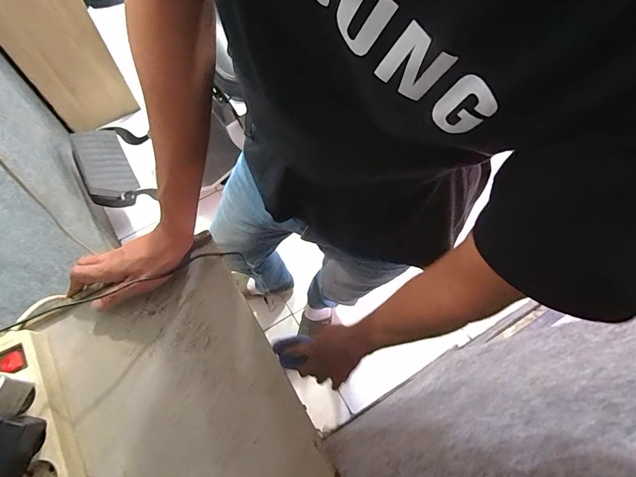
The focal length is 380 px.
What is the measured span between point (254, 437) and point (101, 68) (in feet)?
4.953

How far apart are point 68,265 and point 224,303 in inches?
22.76

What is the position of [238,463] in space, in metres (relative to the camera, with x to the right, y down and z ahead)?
(-0.089, 0.251, 0.415)

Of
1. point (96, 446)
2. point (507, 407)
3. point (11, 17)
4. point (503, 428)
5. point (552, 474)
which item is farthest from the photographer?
point (11, 17)

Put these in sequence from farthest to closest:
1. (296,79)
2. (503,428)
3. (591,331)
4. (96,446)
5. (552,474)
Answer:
(591,331), (503,428), (96,446), (552,474), (296,79)

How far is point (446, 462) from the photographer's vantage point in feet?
1.580

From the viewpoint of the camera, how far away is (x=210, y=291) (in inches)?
19.11

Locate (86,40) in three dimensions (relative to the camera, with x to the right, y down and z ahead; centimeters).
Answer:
(-82.0, -70.1, 129.4)

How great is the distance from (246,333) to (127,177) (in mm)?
977

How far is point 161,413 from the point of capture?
0.424 metres

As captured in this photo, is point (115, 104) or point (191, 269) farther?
point (115, 104)

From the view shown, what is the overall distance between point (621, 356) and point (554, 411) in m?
0.120

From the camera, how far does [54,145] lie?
123.1cm

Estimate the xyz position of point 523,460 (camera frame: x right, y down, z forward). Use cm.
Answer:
(20.2, 22.0, 38.3)

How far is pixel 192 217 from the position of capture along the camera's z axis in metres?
0.466

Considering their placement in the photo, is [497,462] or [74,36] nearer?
[497,462]

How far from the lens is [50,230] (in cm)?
81.1

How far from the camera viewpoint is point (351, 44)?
0.229 meters

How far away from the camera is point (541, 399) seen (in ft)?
1.634

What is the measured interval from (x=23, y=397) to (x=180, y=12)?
0.425 m

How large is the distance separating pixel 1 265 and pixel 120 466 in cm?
38.6

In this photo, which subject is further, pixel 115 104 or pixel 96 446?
pixel 115 104

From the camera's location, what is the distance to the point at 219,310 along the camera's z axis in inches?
18.80
